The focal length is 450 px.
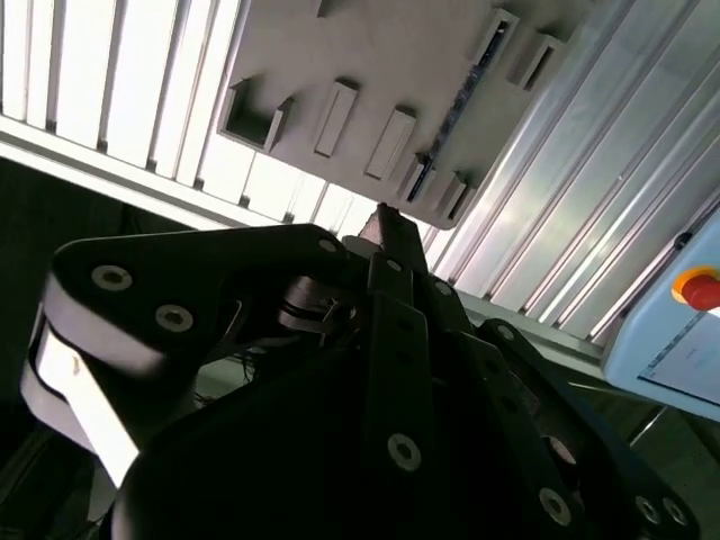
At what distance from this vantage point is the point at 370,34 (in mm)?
306

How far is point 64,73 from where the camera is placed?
33.0 centimetres

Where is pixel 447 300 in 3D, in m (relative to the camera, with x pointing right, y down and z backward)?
(0.024, 0.010, -0.123)

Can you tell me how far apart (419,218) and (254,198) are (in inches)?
5.51

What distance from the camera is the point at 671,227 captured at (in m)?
0.379

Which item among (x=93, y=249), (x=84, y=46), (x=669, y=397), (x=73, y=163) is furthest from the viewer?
(x=669, y=397)

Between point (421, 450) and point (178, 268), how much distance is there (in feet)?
0.189

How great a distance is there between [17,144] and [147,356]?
0.393m

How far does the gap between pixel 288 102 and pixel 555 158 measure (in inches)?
8.33

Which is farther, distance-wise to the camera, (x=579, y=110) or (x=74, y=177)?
(x=74, y=177)

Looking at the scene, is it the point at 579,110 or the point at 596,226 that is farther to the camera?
the point at 596,226

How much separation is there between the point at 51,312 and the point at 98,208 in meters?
1.377

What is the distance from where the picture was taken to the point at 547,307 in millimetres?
425

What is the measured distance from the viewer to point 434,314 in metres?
0.115

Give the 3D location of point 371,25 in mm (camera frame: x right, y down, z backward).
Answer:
(9, -165, -303)

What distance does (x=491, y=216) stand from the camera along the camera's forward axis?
1.244ft

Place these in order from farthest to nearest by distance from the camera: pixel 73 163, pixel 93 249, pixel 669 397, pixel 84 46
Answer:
pixel 669 397, pixel 73 163, pixel 84 46, pixel 93 249

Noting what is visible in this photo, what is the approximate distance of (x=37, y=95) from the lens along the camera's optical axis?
33.8 cm

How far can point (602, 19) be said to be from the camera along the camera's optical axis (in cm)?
30.2

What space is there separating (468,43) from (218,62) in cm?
18.0

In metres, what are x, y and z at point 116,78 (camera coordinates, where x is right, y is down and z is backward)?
(-0.182, -0.141, -0.331)

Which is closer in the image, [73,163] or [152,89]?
[152,89]

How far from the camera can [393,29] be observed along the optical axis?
0.304 meters
